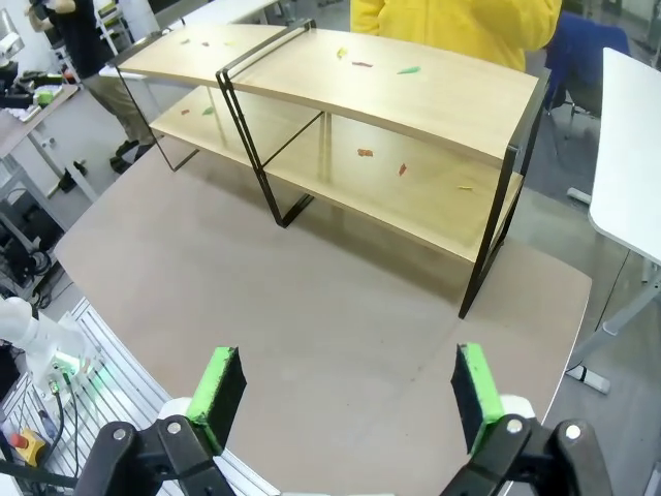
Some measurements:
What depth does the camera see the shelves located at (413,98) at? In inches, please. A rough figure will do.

It's roughly 16 in from the lens.

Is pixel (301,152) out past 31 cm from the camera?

Yes

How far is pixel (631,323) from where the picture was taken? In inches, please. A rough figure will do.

Approximately 52 in.

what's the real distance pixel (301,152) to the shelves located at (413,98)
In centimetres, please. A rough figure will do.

Just about 29 cm.

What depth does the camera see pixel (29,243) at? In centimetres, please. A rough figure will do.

Estimated at 172 cm.

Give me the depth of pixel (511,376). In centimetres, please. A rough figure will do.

Estimated at 52 cm.

